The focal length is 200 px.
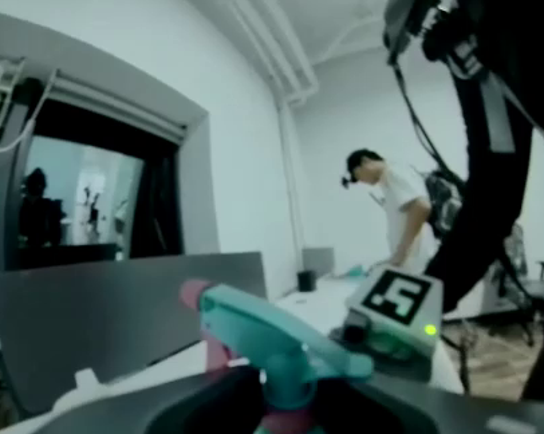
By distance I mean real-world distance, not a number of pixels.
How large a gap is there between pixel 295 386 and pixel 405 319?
0.11 meters

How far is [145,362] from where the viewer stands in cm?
32.8

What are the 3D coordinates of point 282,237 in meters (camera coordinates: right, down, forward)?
(0.078, 0.161, 1.574)

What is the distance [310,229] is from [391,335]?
1.86 m

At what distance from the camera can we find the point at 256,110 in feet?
5.43

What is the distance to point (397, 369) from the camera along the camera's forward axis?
0.11 metres

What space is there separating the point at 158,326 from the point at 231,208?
0.72 m

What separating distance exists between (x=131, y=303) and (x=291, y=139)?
204.8 centimetres

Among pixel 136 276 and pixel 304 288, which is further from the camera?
pixel 304 288

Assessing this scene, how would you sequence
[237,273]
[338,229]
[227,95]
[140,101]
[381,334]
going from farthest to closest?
[338,229] → [227,95] → [140,101] → [237,273] → [381,334]

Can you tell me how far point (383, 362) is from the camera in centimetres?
12.3

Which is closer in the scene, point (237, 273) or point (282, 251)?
point (237, 273)

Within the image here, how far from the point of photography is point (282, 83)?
2068 mm

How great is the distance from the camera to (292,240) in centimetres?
179.7

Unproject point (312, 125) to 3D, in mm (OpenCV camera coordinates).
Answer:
(437, -1039, 2220)

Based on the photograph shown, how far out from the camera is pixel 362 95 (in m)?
1.99

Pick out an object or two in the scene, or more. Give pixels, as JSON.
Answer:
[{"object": "person", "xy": [393, 209]}]

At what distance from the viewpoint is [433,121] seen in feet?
5.23
